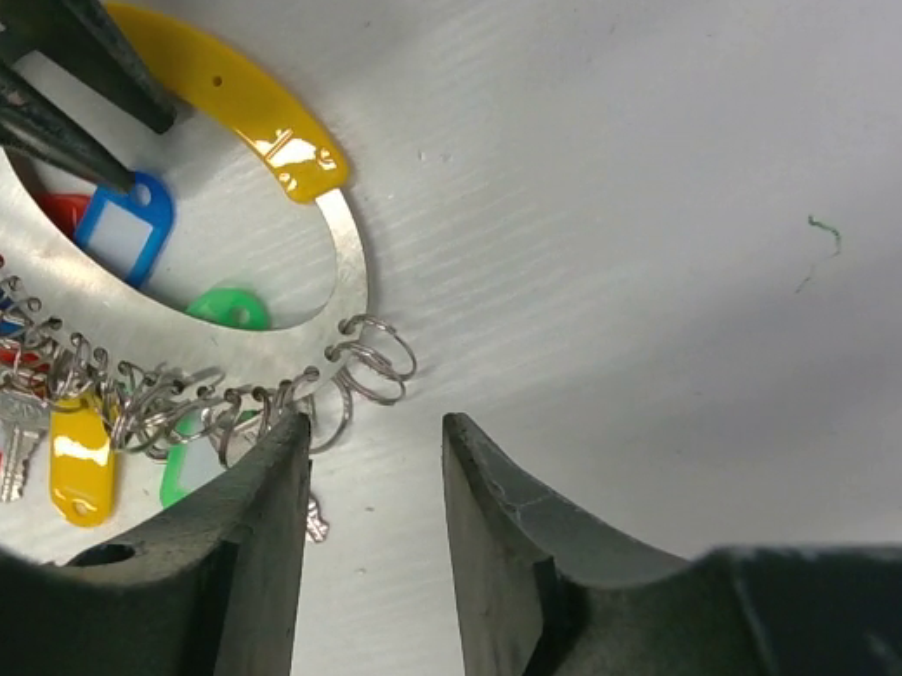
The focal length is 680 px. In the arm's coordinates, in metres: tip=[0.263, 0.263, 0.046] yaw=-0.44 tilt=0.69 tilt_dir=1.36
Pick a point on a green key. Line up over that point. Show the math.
Green key: pixel (195, 467)
Where the gripper would land: (402, 380)
Gap right in the image: about -0.063 m
Gap up in the image: about -0.031 m
Image right, in the arm's axes = (cos(yaw), sin(yaw)) = (cos(-0.44), sin(-0.44)) = (0.905, -0.426)
Image up, in the arm's axes = (-sin(yaw), cos(yaw)) = (0.426, 0.905)
Move = gap right * image right + gap up * image up = -0.063 * (0.905, -0.426) + (-0.031) * (0.426, 0.905) = (-0.070, -0.001) m
Goal = tip + move = (0.263, 0.263) + (-0.070, -0.001) = (0.193, 0.262) m
Distance to move = sqrt((-0.070)^2 + (-0.001)^2) = 0.070 m
Lined up before moving (within 0.02 m)? 0.070 >= 0.02, so no
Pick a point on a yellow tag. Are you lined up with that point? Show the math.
Yellow tag: pixel (82, 458)
Where the gripper would land: (402, 380)
Gap right in the image: about -0.099 m
Gap up in the image: about -0.030 m
Image right, in the arm's axes = (cos(yaw), sin(yaw)) = (cos(-0.44), sin(-0.44)) = (0.905, -0.426)
Image up, in the arm's axes = (-sin(yaw), cos(yaw)) = (0.426, 0.905)
Move = gap right * image right + gap up * image up = -0.099 * (0.905, -0.426) + (-0.030) * (0.426, 0.905) = (-0.102, 0.015) m
Goal = tip + move = (0.263, 0.263) + (-0.102, 0.015) = (0.161, 0.278) m
Distance to move = sqrt((-0.102)^2 + 0.015^2) = 0.103 m
Lined up (within 0.02 m)? 0.103 >= 0.02, so no
